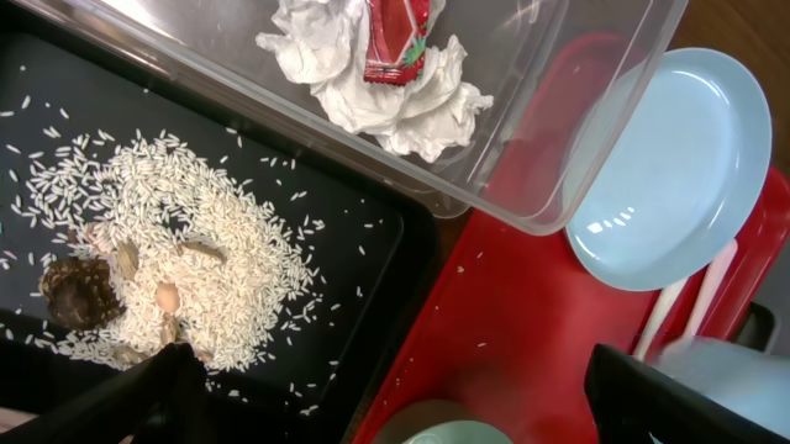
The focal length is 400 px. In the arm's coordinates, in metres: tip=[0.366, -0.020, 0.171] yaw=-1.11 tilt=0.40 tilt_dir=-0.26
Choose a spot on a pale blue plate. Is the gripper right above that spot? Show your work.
Pale blue plate: pixel (670, 199)
Spot straight below the gripper: (322, 232)
Offset right in the image ≈ 0.287 m
Offset up in the image ≈ 0.018 m
Image right, in the arm's axes = (cos(yaw), sin(yaw)) = (cos(-1.11), sin(-1.11)) = (0.445, -0.896)
Image up, in the arm's axes = (-sin(yaw), cos(yaw)) = (0.896, 0.445)
Move = offset right × image right + offset up × image up = 0.287 × (0.445, -0.896) + 0.018 × (0.896, 0.445) = (0.144, -0.249) m
Goal = tip + move = (0.366, -0.020) + (0.144, -0.249) = (0.510, -0.269) m
Length of the move = √(0.144² + (-0.249)²) = 0.288 m
Lined up (within 0.02 m)? 0.288 ≥ 0.02, so no
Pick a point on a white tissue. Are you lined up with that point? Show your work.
White tissue: pixel (417, 115)
Spot straight below the gripper: (322, 232)
Offset right in the image ≈ 0.053 m
Offset up in the image ≈ 0.074 m
Image right, in the arm's axes = (cos(yaw), sin(yaw)) = (cos(-1.11), sin(-1.11)) = (0.445, -0.896)
Image up, in the arm's axes = (-sin(yaw), cos(yaw)) = (0.896, 0.445)
Move = offset right × image right + offset up × image up = 0.053 × (0.445, -0.896) + 0.074 × (0.896, 0.445) = (0.090, -0.015) m
Goal = tip + move = (0.366, -0.020) + (0.090, -0.015) = (0.456, -0.035) m
Length of the move = √(0.090² + (-0.015)²) = 0.091 m
Lined up (within 0.02 m)? 0.091 ≥ 0.02, so no
